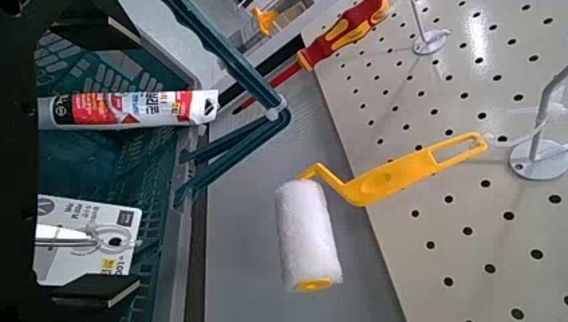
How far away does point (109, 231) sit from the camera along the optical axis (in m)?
0.237

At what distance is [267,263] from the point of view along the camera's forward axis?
14.05 inches

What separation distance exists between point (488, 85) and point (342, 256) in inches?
8.42

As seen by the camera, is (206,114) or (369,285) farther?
(206,114)

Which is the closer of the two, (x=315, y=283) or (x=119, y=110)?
(x=315, y=283)

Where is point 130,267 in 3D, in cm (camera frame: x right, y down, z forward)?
(-12.8, 8.7, 23.8)

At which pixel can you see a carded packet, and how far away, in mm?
(81, 222), 234 mm

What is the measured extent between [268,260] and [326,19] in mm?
385

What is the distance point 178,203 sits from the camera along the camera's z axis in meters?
0.239

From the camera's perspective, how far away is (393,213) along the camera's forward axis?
10.25 inches

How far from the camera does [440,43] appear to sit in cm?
31.2

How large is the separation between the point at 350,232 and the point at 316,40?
20.5cm

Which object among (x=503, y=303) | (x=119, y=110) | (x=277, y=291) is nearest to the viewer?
(x=503, y=303)

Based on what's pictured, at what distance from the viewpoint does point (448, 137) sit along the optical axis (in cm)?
26.2

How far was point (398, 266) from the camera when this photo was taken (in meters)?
0.238

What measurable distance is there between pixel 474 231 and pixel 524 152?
7.2cm

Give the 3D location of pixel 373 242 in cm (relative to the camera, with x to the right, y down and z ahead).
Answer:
(8.7, 7.9, 28.7)

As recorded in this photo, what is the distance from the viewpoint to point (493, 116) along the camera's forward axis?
0.808ft
